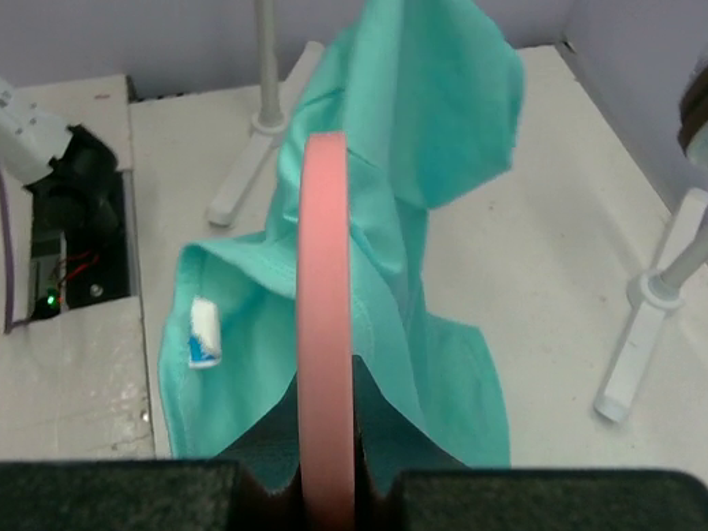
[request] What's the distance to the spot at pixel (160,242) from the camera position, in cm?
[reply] About 66.3cm from the camera.
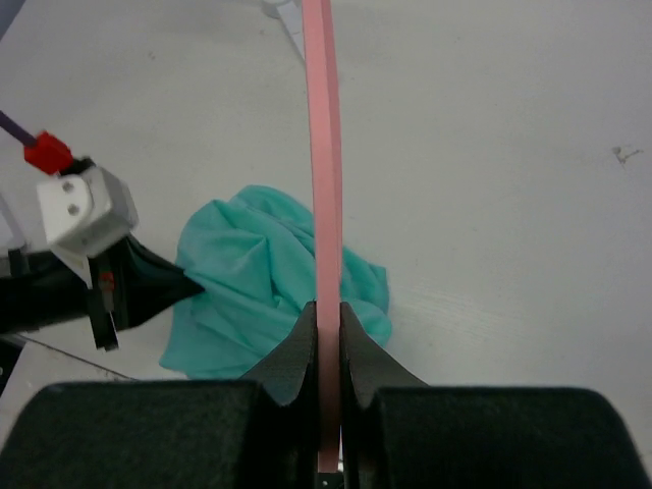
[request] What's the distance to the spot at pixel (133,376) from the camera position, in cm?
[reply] About 49.2cm from the camera.
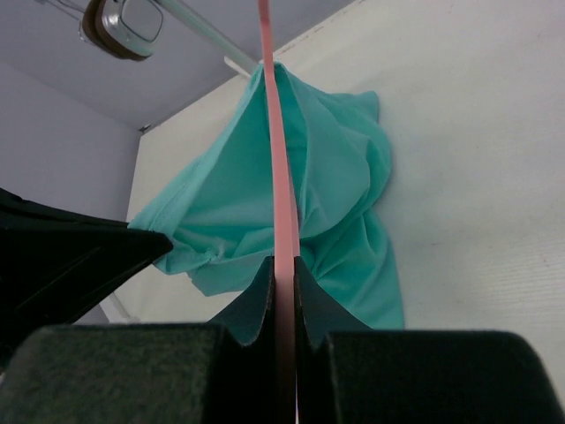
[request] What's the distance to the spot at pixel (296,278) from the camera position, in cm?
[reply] About 12.1cm from the camera.
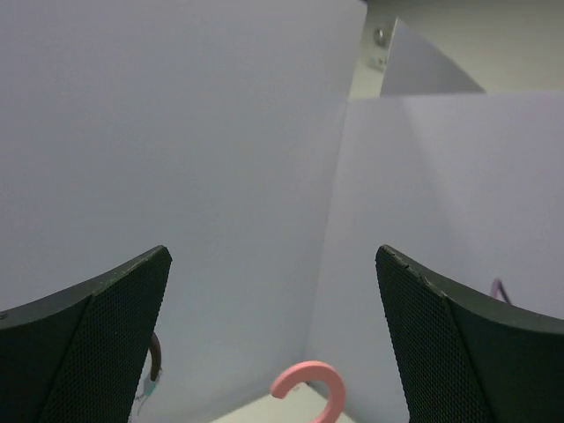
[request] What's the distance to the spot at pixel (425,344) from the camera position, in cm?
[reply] About 10.1cm from the camera.
